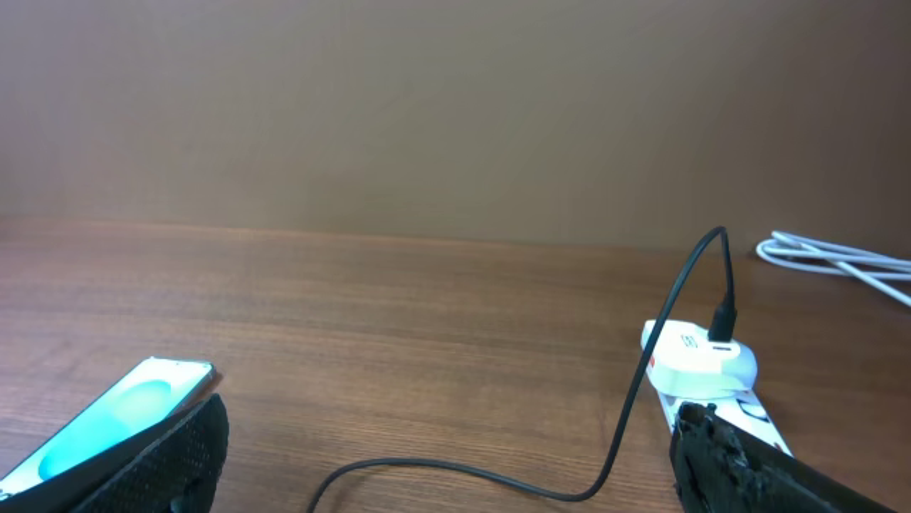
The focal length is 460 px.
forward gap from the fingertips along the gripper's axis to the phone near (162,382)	22 centimetres
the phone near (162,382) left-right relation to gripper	Left
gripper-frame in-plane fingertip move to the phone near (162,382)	23 centimetres left, then 17 centimetres down
